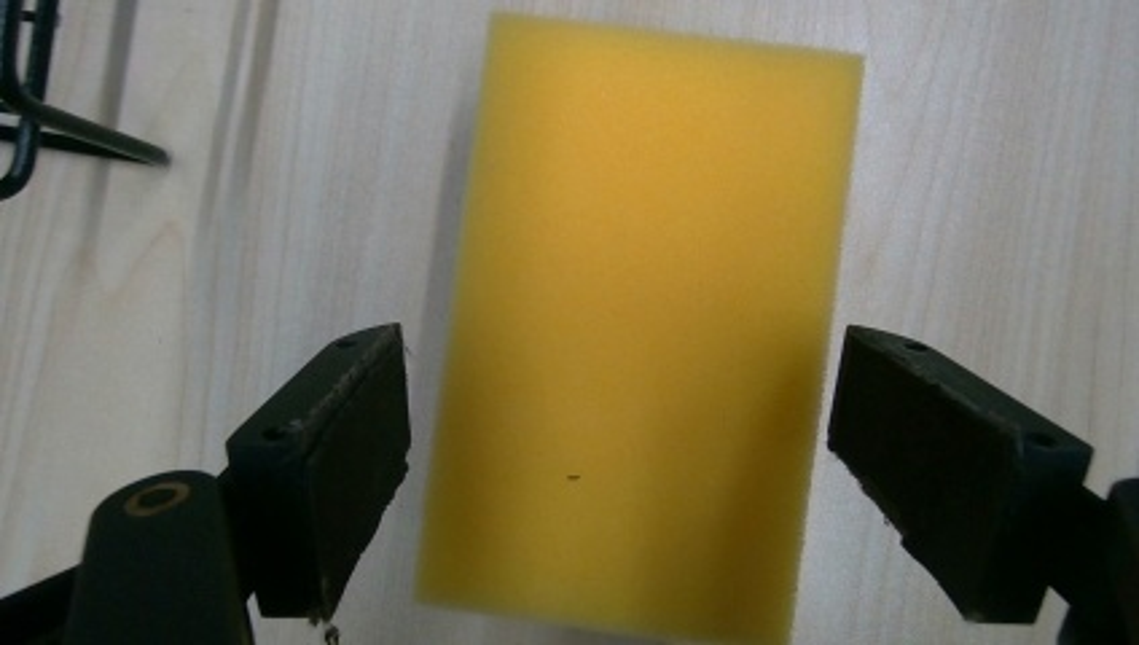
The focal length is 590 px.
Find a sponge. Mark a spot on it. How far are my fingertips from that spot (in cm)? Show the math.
Where the fingertips would meet: at (619, 361), depth: about 11.4 cm
Sponge: at (646, 334), depth: about 10.7 cm
Forward = object depth - fingertip depth = 10.7 - 11.4 = -0.7 cm
Right of the fingertips: about 0.4 cm
Down from the fingertips: about -0.5 cm
Straight-line distance = sqrt(forward^2 + right^2 + down^2) = sqrt((-0.7)^2 + 0.4^2 + (-0.5)^2) = 0.9 cm
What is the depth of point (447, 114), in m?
0.143
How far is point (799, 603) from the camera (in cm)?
14.0
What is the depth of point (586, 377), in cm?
10.7
